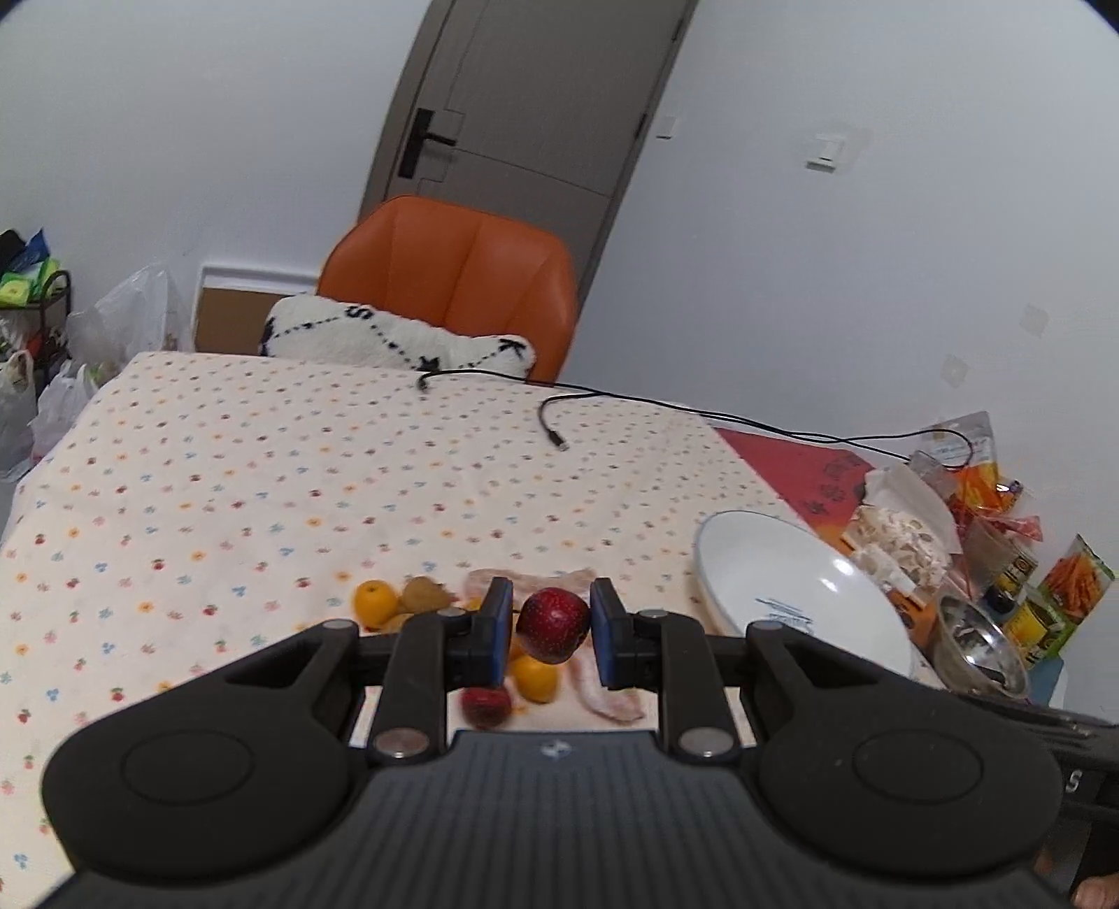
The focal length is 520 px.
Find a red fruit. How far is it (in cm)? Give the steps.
Location: (552, 623)
Endpoints: (536, 659), (568, 591)
Size in the image = sqrt((568 - 536)^2 + (659 - 591)^2) = 75 px
Physical size ≈ 2.1 cm
Depth = focal length * physical size / size in the image = 520 * 2.1 / 75 = 14.6 cm
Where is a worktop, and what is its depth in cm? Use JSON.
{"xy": [210, 490], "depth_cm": 28.6}
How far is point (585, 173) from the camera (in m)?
1.614
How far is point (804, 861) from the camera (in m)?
0.037
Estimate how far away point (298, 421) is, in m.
0.390
